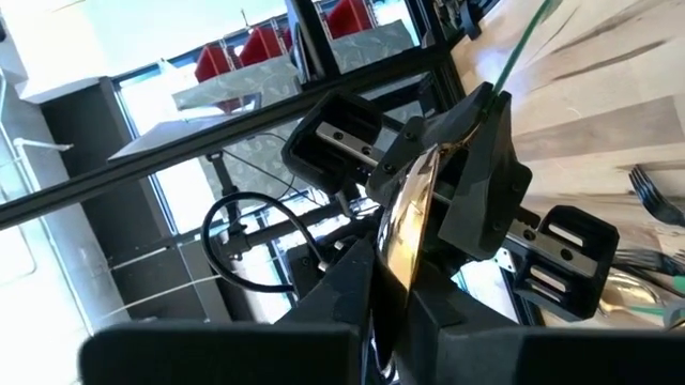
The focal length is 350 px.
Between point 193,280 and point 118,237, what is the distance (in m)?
0.857

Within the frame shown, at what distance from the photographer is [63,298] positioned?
282.7 centimetres

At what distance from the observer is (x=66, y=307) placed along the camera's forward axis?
9.286 ft

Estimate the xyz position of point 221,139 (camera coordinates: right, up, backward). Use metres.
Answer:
(-0.236, 0.108, -0.656)

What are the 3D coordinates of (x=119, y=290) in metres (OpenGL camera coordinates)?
(-2.222, -0.922, -3.371)

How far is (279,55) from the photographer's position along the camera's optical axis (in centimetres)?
257.7

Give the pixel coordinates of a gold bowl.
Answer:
(412, 209)

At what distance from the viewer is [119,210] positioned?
338.4cm

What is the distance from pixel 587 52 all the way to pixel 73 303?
375.2 centimetres

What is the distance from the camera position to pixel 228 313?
3.417 meters

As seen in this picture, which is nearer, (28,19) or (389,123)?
(389,123)

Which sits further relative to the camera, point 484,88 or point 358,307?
point 484,88

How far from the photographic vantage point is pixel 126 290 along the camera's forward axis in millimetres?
3368

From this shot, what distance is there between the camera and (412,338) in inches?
2.79

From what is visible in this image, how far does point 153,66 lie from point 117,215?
1.485 meters

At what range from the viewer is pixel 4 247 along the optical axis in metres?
2.534

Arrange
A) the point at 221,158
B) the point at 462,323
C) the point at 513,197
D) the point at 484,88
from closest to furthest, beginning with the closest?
the point at 462,323
the point at 484,88
the point at 513,197
the point at 221,158

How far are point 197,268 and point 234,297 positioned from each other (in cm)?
46.6
